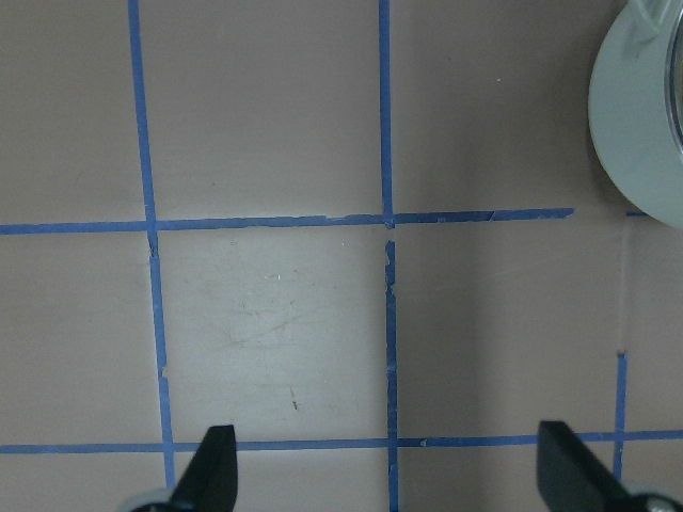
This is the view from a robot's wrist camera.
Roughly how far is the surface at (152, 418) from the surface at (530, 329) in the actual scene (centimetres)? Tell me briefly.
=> Approximately 40.8 cm.
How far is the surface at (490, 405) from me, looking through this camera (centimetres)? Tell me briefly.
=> About 52.0 cm from the camera.
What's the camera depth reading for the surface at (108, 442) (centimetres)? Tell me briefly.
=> Estimated at 53.0 cm.
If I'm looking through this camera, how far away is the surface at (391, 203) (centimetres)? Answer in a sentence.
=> The depth is 49.2 cm.
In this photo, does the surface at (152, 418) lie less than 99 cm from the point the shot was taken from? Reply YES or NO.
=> YES
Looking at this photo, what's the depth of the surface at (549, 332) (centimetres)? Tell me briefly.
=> Roughly 50.8 cm from the viewpoint.
